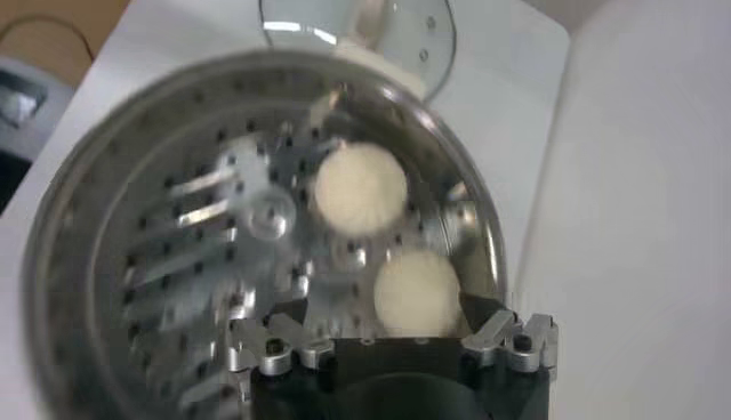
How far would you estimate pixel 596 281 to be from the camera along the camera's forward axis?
43.1cm

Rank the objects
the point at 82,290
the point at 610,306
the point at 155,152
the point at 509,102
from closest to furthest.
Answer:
the point at 82,290 → the point at 155,152 → the point at 610,306 → the point at 509,102

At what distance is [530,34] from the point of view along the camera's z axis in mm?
610

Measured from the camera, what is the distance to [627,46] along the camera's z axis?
0.526 meters

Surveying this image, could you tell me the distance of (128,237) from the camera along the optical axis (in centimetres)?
27.1

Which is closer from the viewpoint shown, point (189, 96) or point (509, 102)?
point (189, 96)

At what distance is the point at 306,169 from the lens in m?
0.322

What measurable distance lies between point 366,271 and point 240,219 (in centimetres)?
11.1

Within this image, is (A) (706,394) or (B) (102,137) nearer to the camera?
(B) (102,137)

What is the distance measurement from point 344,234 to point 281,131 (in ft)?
0.335

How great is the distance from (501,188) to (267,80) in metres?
0.390

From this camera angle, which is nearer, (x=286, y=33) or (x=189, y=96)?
(x=189, y=96)

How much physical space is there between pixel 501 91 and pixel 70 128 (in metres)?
0.561

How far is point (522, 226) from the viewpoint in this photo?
1.800ft

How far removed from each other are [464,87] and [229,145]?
380 mm

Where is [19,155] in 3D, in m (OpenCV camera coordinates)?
(-0.711, -0.125, 0.759)

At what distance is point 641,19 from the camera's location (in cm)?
52.2

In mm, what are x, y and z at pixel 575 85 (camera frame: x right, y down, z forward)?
(330, -211, 596)

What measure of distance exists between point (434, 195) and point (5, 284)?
0.420 m

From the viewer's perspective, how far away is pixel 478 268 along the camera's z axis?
0.980ft

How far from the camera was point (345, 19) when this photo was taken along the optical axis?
0.519 meters

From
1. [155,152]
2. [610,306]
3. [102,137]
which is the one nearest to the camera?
[102,137]

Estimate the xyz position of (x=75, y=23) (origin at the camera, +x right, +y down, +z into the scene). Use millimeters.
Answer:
(-768, -508, 978)
